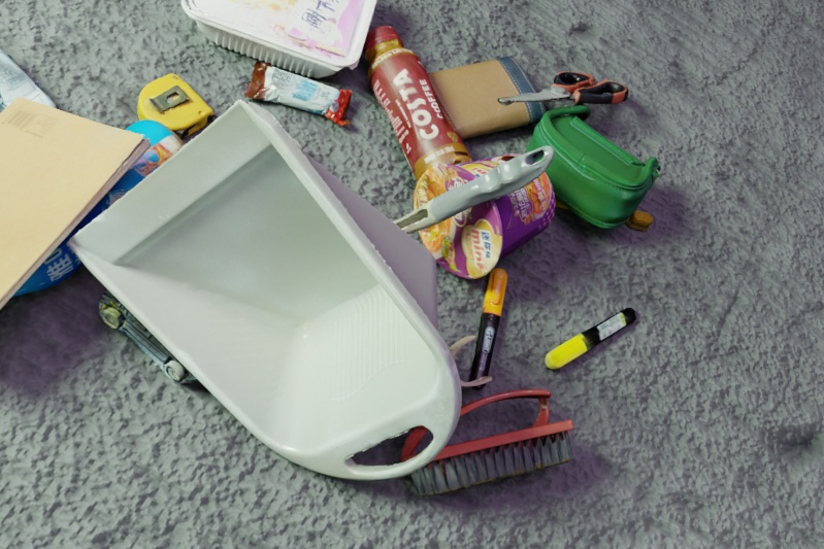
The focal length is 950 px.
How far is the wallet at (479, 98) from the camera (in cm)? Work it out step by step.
Opposite edges: (443, 107), (534, 86)
Physical size across the line of sight ≈ 9.9 cm
Apparent size = √((534 - 443)² + (107 - 86)²) = 93 px
Distance = focal length × physical size / apparent size = 950 × 9.9 / 93 = 101.1 cm
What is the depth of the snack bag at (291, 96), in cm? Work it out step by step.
Opposite edges: (251, 78), (348, 106)
Physical size across the line of sight ≈ 9.8 cm
Apparent size = √((348 - 251)² + (106 - 78)²) = 101 px
Distance = focal length × physical size / apparent size = 950 × 9.8 / 101 = 92.2 cm
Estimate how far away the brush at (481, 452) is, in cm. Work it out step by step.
Opposite edges: (402, 460), (571, 419)
Physical size across the line of sight ≈ 14.5 cm
Apparent size = √((571 - 402)² + (460 - 419)²) = 174 px
Distance = focal length × physical size / apparent size = 950 × 14.5 / 174 = 79.2 cm
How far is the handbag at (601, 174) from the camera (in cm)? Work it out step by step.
Opposite edges: (535, 124), (639, 206)
Physical size across the line of sight ≈ 13.7 cm
Apparent size = √((639 - 535)² + (206 - 124)²) = 132 px
Distance = focal length × physical size / apparent size = 950 × 13.7 / 132 = 98.6 cm
